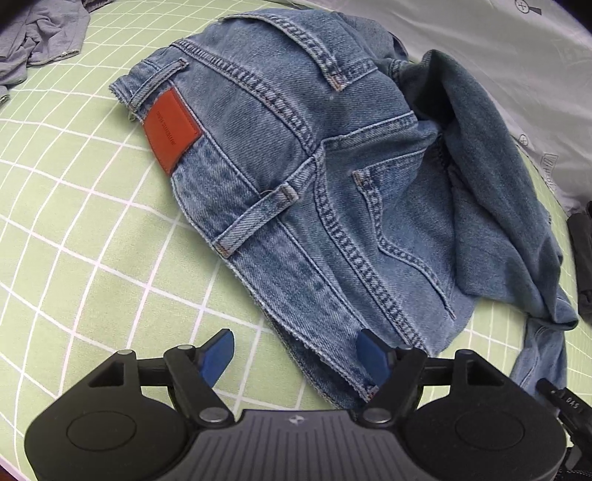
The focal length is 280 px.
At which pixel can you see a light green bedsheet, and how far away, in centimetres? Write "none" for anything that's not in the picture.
[74, 229], 14.8 centimeters

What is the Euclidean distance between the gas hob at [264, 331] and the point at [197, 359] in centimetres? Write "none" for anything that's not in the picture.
none

